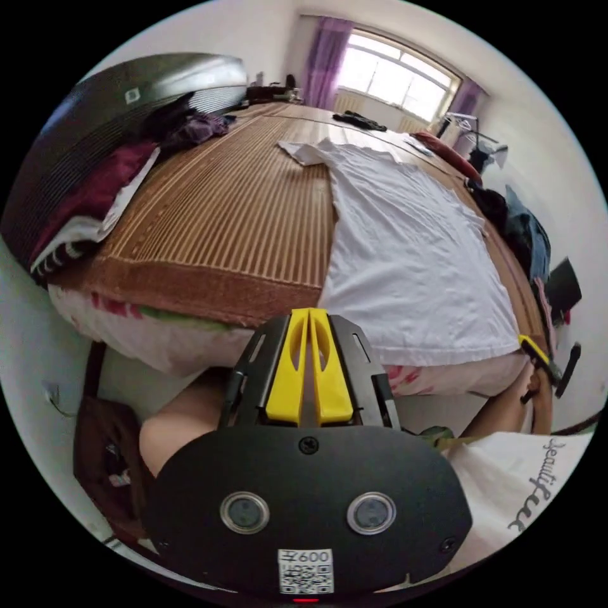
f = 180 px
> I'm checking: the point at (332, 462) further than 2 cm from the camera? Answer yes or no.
yes
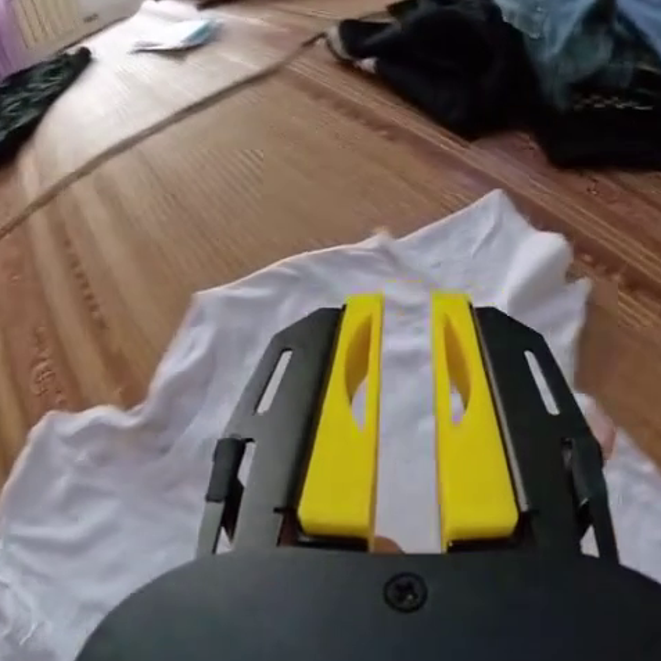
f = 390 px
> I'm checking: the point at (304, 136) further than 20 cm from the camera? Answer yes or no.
yes
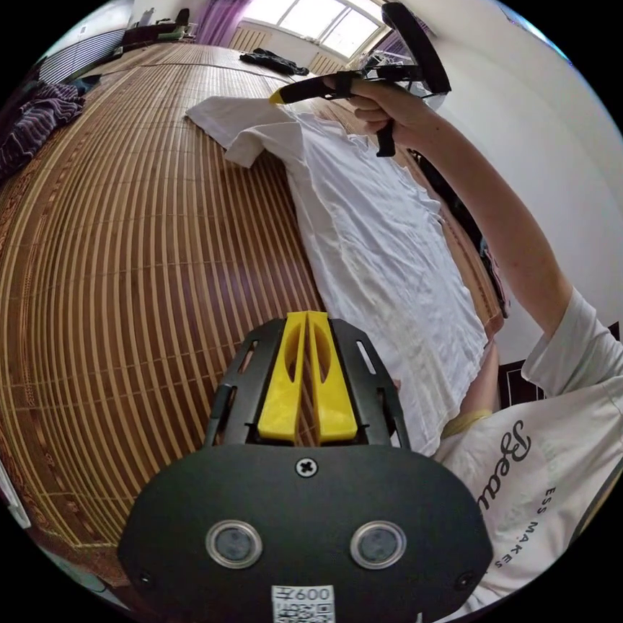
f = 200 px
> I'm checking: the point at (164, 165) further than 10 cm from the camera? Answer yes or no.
yes
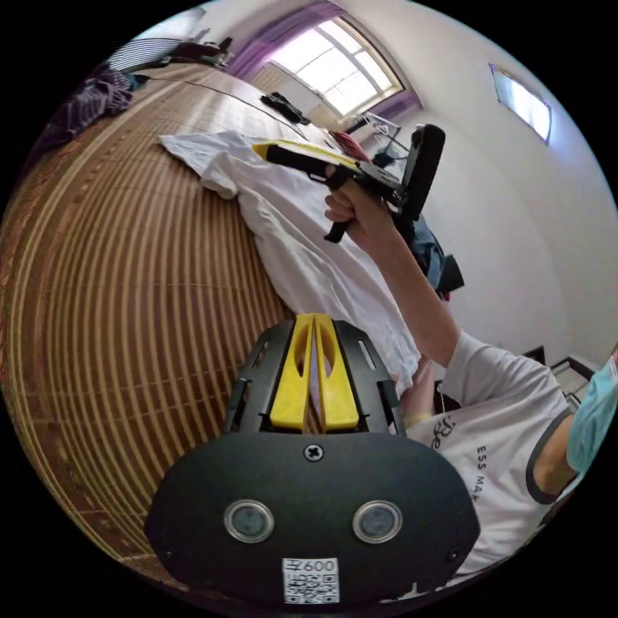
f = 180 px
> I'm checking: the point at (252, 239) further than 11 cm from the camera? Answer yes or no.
yes
